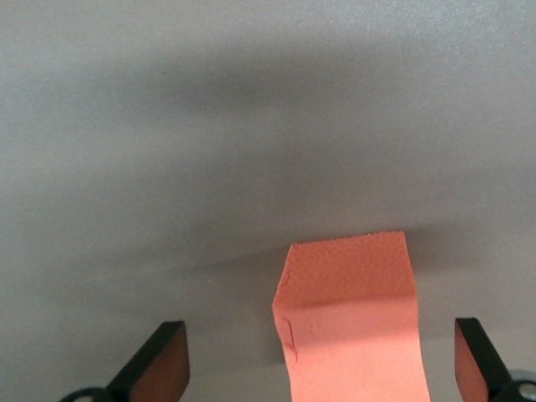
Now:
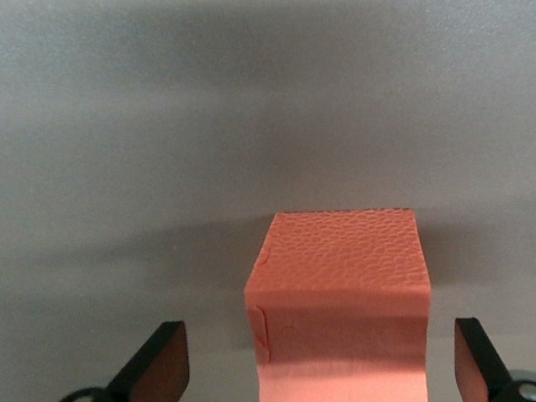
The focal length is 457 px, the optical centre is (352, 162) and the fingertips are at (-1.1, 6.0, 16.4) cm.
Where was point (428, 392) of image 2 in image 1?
[426, 377]
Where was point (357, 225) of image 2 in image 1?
[358, 247]
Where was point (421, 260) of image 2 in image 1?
[409, 270]
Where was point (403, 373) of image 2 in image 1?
[404, 361]
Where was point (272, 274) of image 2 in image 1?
[292, 291]
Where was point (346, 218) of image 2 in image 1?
[348, 242]
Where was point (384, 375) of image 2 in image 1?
[390, 365]
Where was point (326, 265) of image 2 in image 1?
[334, 280]
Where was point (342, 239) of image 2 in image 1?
[346, 259]
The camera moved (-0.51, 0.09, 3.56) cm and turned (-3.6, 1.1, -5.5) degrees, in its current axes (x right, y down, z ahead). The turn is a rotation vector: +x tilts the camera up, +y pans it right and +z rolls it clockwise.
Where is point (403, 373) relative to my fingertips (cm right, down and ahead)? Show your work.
Same point in image 1: (404, 361)
Lens distortion: small
With the camera's turn undone = (404, 361) rotated by (3.6, -1.1, 5.5) degrees = (377, 331)
Shift in y = 331 − 373 = -42 px
Pixels from centre = 331 − 162 = 169 px
Depth = (focal length × move down − pixels from centre × move ahead) ÷ shift = (457 × 0.09 − 169 × 3.56) ÷ (-42) = (41.13 − 601.64) ÷ (-42) = -560.51 ÷ (-42) = 13.3 cm
Right of the camera = (x − centre x) × depth ÷ focal length = (403 − 352) × 13.3 ÷ 457 = 1.5 cm
Down from the camera = (y − centre y) × depth ÷ focal length = (373 − 162) × 13.3 ÷ 457 = 6.1 cm
Offset = (right, down, depth) − fingertips = (1.5, 6.1, 13.3) − (-1.1, 6.0, 16.4) = (2.6, 0.1, -3.1) cm
Is that point where the fingertips would close? maybe
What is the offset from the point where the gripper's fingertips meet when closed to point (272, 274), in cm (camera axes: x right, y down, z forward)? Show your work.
Same point in image 1: (292, 291)
Lens distortion: small
With the camera's turn undone = (292, 291) rotated by (3.6, -1.1, 5.5) degrees = (273, 254)
Shift in y = 254 − 274 = -20 px
Pixels from centre = 254 − 162 = 92 px
Depth = (focal length × move down − pixels from centre × move ahead) ÷ shift = (457 × 0.09 − 92 × 3.56) ÷ (-20) = (41.13 − 327.52) ÷ (-20) = -286.39 ÷ (-20) = 14.3 cm
Right of the camera = (x − centre x) × depth ÷ focal length = (272 − 352) × 14.3 ÷ 457 = -2.5 cm
Down from the camera = (y − centre y) × depth ÷ focal length = (274 − 162) × 14.3 ÷ 457 = 3.5 cm
Offset = (right, down, depth) − fingertips = (-2.5, 3.5, 14.3) − (-1.1, 6.0, 16.4) = (-1.4, -2.5, -2.1) cm
Is that point where the fingertips would close? no
